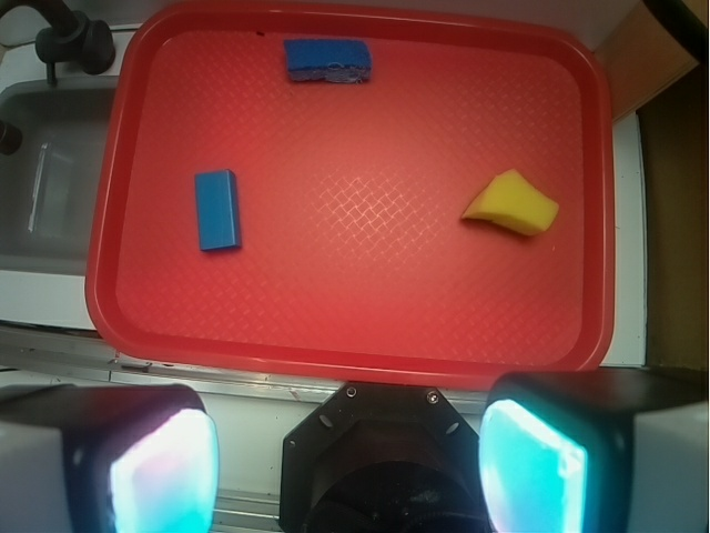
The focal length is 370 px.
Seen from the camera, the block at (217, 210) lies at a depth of twenty-eight centimetres.
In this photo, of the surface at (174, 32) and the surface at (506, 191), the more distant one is the surface at (174, 32).
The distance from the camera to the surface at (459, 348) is twenty-eight centimetres.
